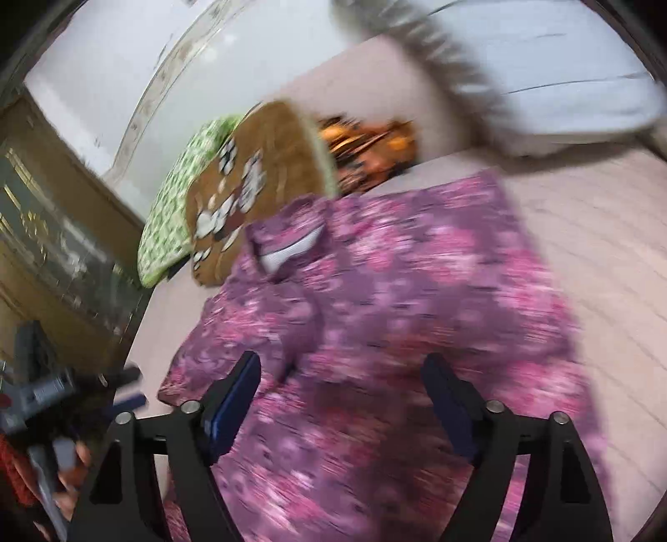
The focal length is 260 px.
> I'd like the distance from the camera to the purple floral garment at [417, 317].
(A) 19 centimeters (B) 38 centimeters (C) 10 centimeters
A
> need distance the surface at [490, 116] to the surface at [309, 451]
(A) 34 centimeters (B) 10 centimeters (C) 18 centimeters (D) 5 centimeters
A
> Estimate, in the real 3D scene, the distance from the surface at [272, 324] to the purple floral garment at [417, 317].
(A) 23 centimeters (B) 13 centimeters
B
